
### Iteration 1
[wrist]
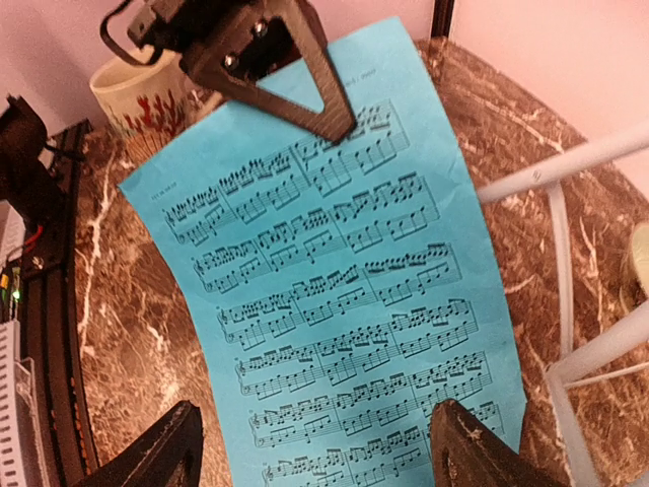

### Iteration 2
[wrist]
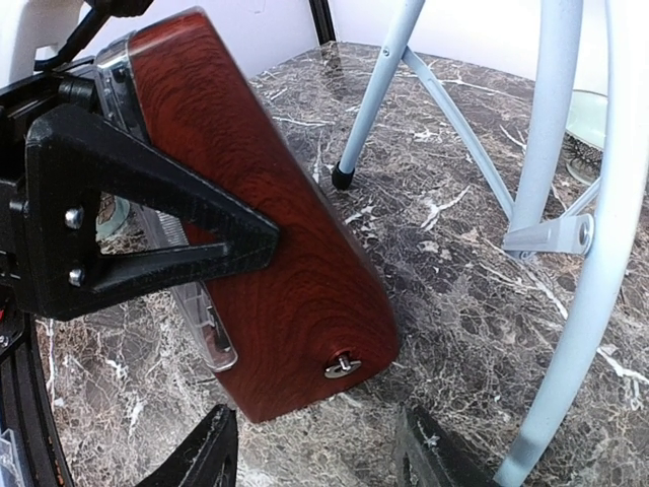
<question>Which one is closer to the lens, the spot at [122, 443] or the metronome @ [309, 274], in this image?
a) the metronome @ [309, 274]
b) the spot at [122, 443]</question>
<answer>a</answer>
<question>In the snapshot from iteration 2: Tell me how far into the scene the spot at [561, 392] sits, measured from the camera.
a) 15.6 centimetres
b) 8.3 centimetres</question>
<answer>b</answer>
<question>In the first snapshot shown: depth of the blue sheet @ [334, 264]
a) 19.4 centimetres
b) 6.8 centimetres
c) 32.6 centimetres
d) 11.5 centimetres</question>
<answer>a</answer>
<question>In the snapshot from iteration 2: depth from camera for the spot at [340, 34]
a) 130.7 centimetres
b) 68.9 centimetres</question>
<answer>b</answer>
